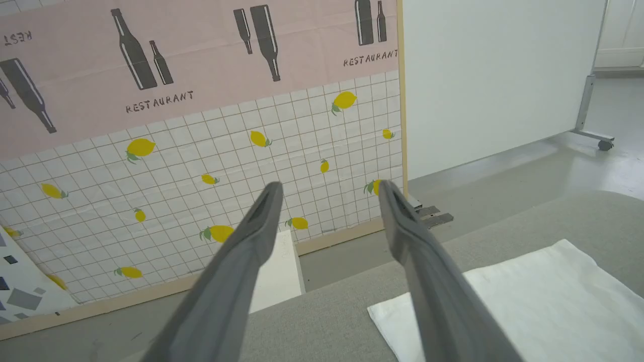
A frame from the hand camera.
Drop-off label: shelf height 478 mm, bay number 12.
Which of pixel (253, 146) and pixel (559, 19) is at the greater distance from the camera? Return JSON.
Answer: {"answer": "pixel (559, 19)"}
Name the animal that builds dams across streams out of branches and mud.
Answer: The beaver builds dams out of branches and mud.
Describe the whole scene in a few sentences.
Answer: Two grey gripper fingers reach over a grey surface with a white cloth lying on it. Behind it stands a panel with a white grid pattern, yellow lemons and a pink band showing dark bottles. A white board and a stand with a caster wheel are visible on the right.
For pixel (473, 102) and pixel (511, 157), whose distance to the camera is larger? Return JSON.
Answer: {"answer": "pixel (511, 157)"}
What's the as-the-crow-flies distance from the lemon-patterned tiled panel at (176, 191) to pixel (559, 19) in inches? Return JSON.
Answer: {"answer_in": 66.4}
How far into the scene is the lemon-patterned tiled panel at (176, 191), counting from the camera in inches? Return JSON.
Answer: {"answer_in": 30.1}
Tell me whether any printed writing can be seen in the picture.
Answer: Yes, the word "RESTAURANT" is printed on the pink band.
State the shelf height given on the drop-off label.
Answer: The shelf height is 478 mm.
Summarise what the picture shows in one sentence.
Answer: A gripper is held above a grey surface with a white cloth on it, in front of a decorated panel and a plain white board.
